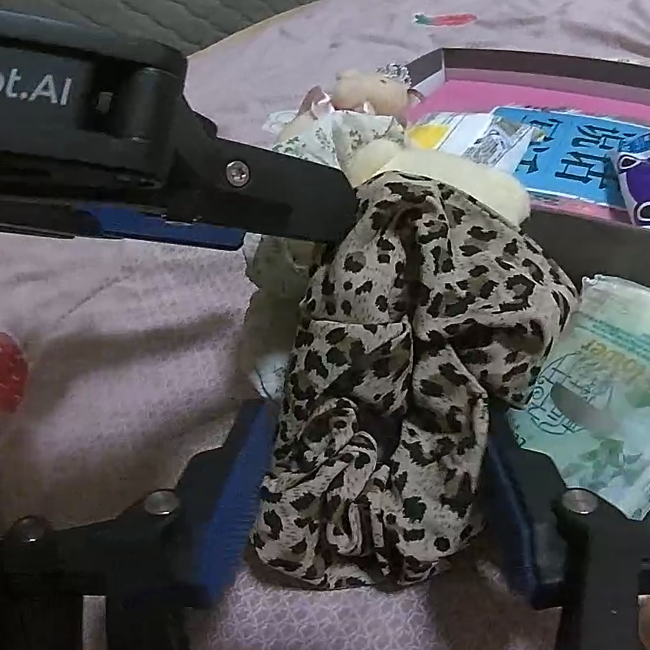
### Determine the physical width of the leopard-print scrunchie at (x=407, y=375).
1.9 in

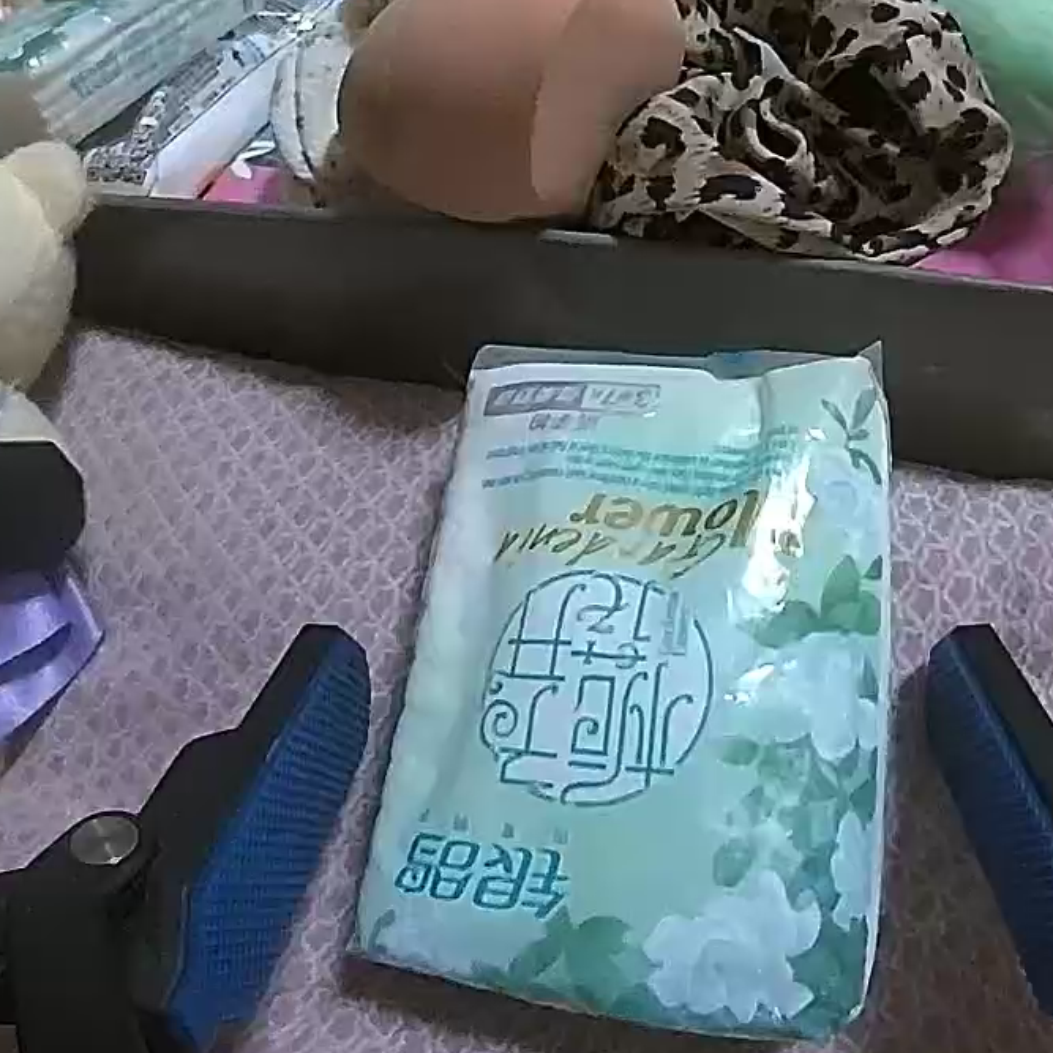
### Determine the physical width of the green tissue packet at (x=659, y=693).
2.0 in

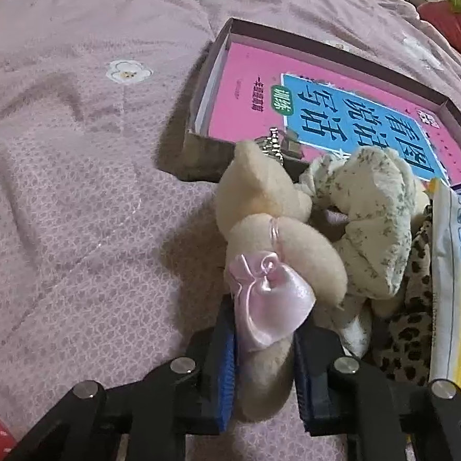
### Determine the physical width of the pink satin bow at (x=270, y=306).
1.0 in

